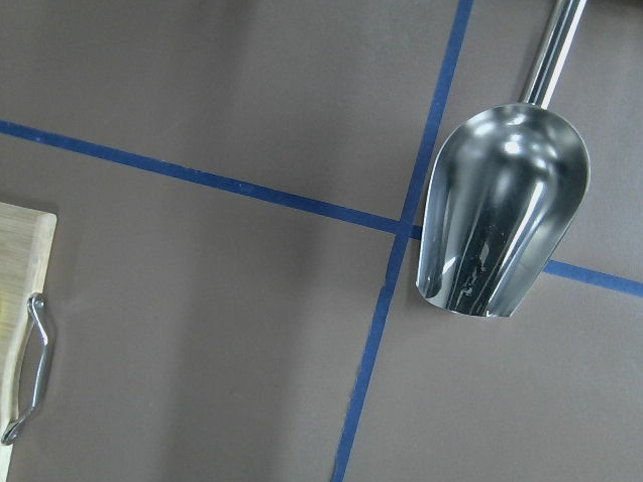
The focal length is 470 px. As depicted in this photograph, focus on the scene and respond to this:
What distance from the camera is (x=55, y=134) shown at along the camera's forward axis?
0.360m

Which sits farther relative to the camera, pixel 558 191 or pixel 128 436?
pixel 128 436

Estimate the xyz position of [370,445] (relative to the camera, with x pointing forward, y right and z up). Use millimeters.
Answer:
(353, 37, -154)

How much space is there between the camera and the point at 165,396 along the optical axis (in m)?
0.361

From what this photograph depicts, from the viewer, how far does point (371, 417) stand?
35.2cm

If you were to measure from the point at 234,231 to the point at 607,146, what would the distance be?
0.281 meters

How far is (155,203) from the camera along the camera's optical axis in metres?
0.357

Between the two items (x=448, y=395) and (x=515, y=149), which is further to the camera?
(x=448, y=395)

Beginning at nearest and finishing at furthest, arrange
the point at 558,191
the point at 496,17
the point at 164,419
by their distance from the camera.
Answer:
the point at 558,191, the point at 496,17, the point at 164,419

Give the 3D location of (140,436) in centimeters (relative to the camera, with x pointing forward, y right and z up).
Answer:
(36.3, -14.0, -15.2)

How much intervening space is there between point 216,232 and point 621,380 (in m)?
0.320

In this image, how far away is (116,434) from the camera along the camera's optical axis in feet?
1.193

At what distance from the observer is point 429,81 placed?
34.3 cm

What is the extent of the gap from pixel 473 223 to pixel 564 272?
85 mm

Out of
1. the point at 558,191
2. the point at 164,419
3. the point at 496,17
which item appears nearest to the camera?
the point at 558,191

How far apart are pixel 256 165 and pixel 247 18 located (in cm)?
11.0

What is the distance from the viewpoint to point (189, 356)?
359 millimetres

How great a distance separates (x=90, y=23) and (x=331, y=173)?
218mm

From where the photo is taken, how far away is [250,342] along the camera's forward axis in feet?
1.168

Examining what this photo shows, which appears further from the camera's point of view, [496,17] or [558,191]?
[496,17]

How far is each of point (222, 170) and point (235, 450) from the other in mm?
214

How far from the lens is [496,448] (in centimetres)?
34.8

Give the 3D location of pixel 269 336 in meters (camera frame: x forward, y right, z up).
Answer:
(0.355, -0.040, -0.073)
